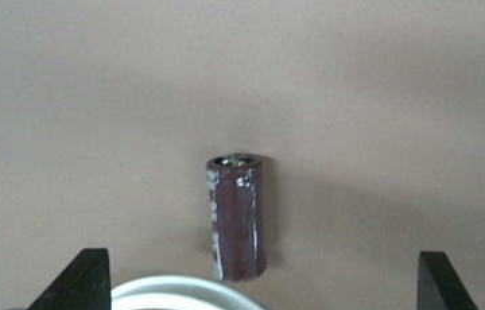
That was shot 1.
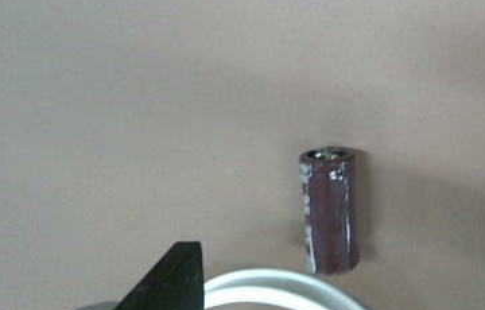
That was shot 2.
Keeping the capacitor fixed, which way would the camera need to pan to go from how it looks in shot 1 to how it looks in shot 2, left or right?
left
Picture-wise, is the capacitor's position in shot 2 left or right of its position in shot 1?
right
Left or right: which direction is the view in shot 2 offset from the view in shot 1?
left
